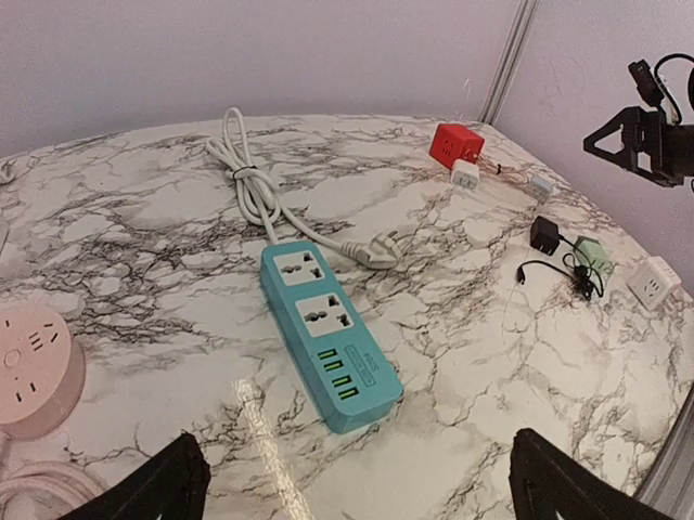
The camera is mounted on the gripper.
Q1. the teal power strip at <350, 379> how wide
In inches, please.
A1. 2 inches

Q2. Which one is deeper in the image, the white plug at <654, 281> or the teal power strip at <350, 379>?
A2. the white plug

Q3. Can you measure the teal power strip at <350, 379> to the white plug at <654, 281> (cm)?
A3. 46 centimeters

